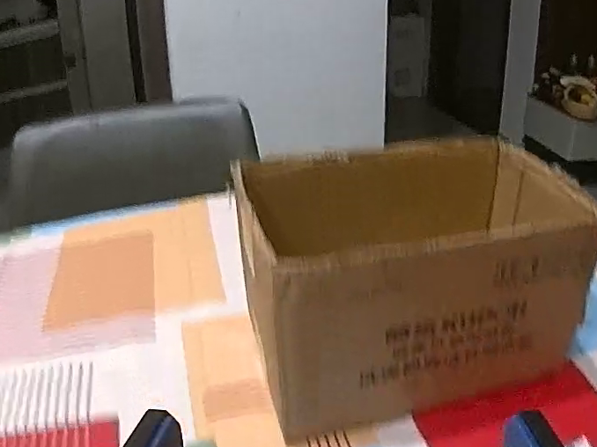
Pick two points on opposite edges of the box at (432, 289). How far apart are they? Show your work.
True span ≈ 20.2 cm
Edges: (410, 143), (449, 400)
Span in the image = √((449 − 410)² + (400 − 143)²) = 260 px
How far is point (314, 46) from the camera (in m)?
1.345
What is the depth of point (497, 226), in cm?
47.5
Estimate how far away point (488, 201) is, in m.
0.473
